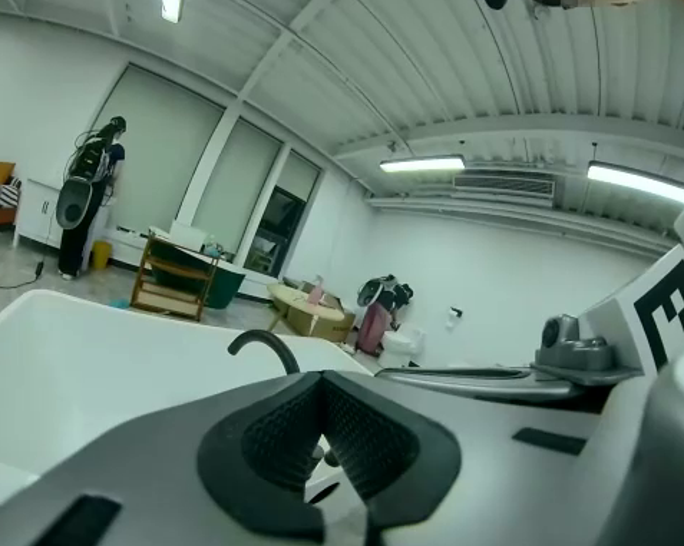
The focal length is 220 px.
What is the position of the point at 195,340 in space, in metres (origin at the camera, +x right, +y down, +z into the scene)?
(-0.582, 0.278, 0.734)

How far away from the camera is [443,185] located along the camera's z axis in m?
2.995

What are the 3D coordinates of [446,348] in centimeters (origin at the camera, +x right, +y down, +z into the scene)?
(147.3, 105.2, 284.0)

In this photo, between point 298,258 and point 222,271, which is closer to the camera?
point 222,271

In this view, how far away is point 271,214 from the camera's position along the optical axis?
3.159m

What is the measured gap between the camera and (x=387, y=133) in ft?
8.002

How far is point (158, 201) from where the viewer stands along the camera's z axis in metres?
2.082

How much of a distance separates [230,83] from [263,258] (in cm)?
252.5

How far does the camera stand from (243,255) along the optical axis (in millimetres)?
2894

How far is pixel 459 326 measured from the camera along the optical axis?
9.255 feet

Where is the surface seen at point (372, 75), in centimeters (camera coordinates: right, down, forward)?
(33.6, -184.9, 161.4)

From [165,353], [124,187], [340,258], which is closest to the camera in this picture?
[165,353]

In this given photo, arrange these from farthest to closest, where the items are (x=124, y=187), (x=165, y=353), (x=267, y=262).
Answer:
1. (x=267, y=262)
2. (x=124, y=187)
3. (x=165, y=353)

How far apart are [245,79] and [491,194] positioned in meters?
3.385

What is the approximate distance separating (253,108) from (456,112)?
2.556 metres

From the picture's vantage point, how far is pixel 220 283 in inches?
86.29

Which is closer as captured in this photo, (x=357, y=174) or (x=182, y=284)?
(x=182, y=284)

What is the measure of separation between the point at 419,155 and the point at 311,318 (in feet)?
8.398

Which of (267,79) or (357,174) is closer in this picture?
(267,79)

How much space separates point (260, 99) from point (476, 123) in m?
2.550

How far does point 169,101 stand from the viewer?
1.758 metres

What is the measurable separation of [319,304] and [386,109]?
2.177 metres

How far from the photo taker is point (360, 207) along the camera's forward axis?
407.9cm
